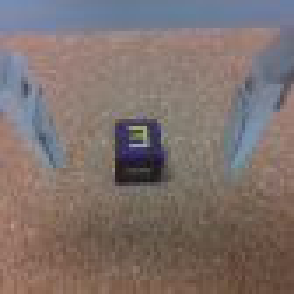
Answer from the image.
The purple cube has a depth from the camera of 10.5 inches.
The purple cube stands 1.4 inches high.
